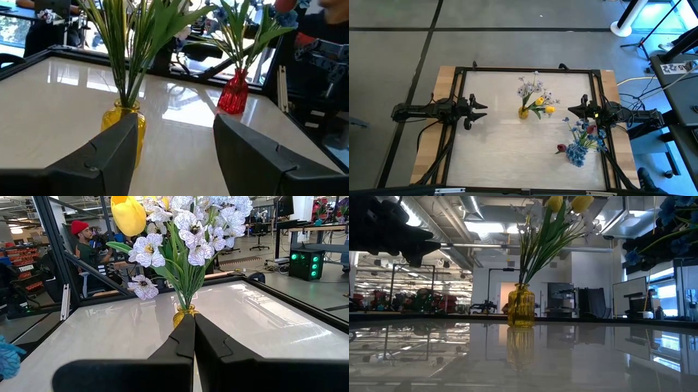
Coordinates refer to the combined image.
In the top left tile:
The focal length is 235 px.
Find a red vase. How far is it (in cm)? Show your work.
Pixel: (234, 92)
Edge pixels: (224, 89), (247, 93)
Apparent span = √((247 - 224)² + (93 - 89)²) = 23 px
Actual span ≈ 6.0 cm
Distance from the camera = focal length · actual span / apparent span = 235 · 6.0 / 23 = 61.3 cm
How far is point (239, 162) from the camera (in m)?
0.084
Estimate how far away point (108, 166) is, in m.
0.060
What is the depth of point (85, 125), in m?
0.445
